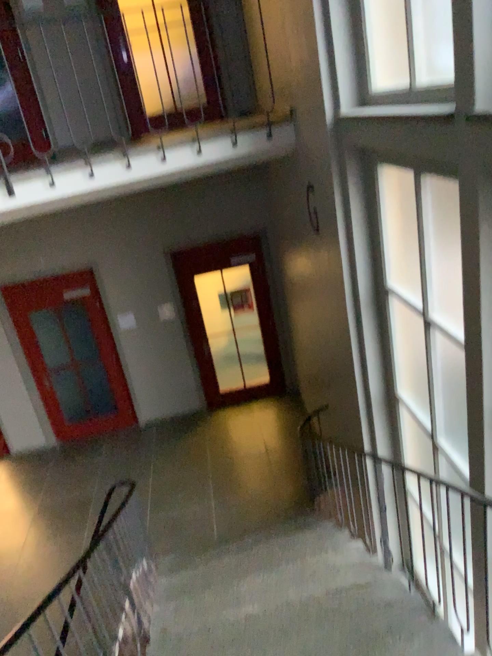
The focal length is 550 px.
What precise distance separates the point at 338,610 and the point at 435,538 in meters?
0.69

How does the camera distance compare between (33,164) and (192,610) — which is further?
(33,164)

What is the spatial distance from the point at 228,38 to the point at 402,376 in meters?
2.81

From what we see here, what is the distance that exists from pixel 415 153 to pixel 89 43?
2.54 metres

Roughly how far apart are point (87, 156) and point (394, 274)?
7.73 ft

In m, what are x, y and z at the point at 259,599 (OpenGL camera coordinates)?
(0.09, -1.78, -3.49)

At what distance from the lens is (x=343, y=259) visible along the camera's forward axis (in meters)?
3.88

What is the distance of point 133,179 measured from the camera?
4164 mm

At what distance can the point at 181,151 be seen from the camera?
14.1 feet

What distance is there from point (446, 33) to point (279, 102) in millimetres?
2137

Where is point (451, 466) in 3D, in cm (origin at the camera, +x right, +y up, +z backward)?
(119, -84, -314)

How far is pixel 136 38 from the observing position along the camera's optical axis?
3881mm

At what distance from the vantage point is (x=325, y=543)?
418 centimetres

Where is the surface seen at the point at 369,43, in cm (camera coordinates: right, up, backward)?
(75, 166, -328)

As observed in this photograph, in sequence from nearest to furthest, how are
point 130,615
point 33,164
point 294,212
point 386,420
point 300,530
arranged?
point 130,615 → point 33,164 → point 386,420 → point 300,530 → point 294,212

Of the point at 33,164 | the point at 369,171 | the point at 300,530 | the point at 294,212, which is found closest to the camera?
the point at 369,171

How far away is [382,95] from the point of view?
3062mm

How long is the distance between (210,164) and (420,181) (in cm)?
203

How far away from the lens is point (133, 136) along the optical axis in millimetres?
4066

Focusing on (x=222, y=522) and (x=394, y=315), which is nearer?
(x=394, y=315)

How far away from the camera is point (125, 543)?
12.7 ft

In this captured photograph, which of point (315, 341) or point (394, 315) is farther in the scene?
point (315, 341)

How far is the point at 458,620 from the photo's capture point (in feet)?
8.43
